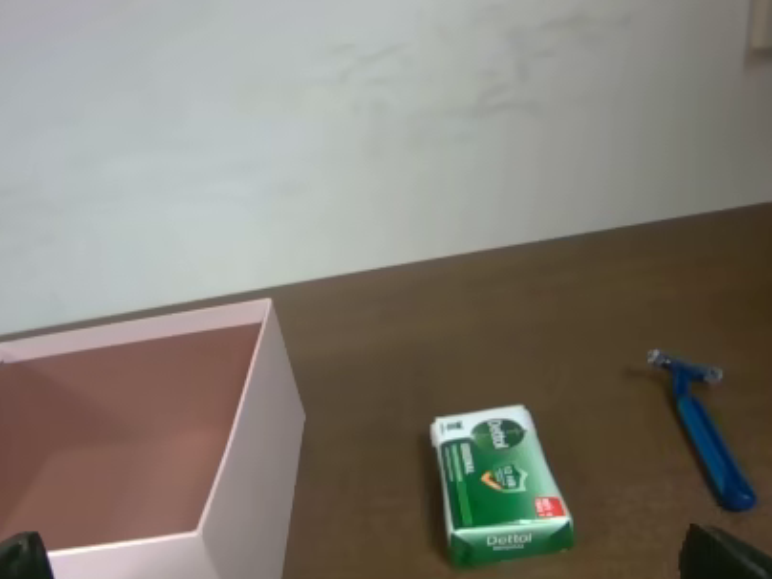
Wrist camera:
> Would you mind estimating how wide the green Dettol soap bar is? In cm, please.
5.3 cm
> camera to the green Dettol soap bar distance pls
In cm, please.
28.9 cm
